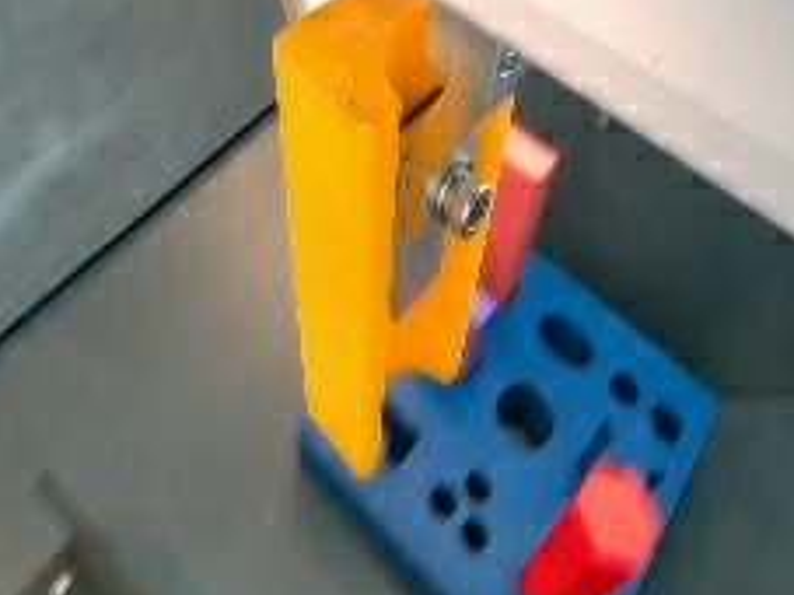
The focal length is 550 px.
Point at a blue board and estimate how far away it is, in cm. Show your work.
Position in the image: (477, 470)
Edges: (421, 591), (676, 367)
Span in pixels = √((676 − 421)² + (591 − 367)²) = 339 px
Actual span ≈ 24.2 cm
Distance = focal length × actual span / span in pixels = 550 × 24.2 / 339 = 39.3 cm
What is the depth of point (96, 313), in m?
0.498
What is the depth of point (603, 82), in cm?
6.7
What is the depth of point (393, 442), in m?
0.430
